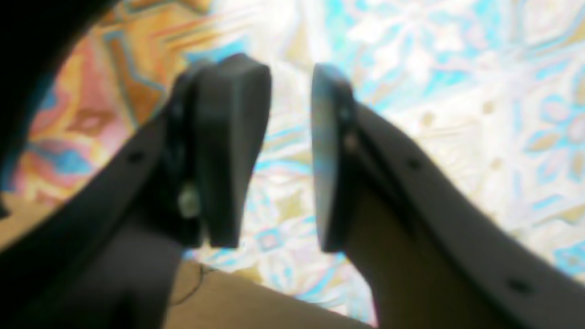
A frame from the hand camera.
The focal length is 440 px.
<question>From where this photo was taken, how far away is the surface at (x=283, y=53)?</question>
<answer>Approximately 19.1 centimetres.</answer>
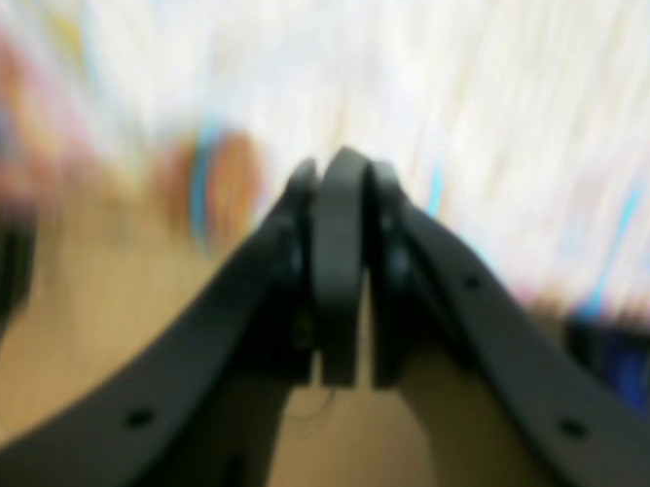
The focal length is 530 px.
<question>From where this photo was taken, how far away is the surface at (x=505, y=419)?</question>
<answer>Approximately 6.0 centimetres.</answer>
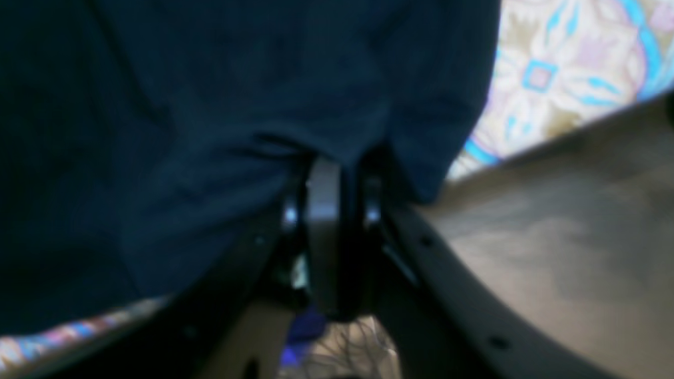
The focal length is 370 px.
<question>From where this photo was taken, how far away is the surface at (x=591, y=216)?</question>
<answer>Approximately 77.6 centimetres.</answer>
